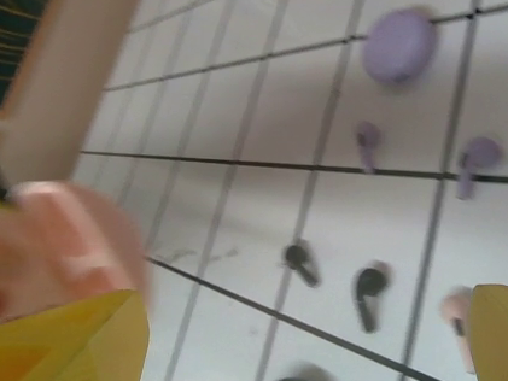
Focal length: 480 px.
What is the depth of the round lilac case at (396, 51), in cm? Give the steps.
Actual span ≈ 4.8 cm
Endpoints: (381, 82), (417, 11)
Apparent span = √((417 − 381)² + (82 − 11)²) = 80 px
Distance = focal length × actual span ÷ apparent span = 480 × 4.8 ÷ 80 = 28.8 cm
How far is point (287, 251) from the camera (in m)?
0.312
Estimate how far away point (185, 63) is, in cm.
55.3
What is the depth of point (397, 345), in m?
0.241
